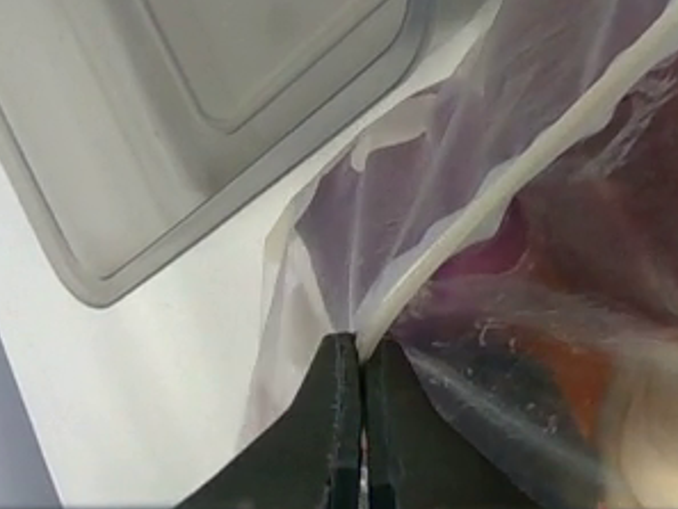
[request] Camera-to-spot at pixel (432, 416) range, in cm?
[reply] 10.5cm
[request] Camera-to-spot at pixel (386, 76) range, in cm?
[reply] 30.4cm
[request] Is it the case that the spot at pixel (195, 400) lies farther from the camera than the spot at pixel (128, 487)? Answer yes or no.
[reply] no
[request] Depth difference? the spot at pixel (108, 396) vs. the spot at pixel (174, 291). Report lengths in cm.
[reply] 10.0cm
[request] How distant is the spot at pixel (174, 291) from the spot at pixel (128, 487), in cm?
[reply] 20.6cm
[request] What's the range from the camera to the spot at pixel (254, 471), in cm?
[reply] 8.9cm
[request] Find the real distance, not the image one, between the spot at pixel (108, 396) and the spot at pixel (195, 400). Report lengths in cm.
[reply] 11.0cm
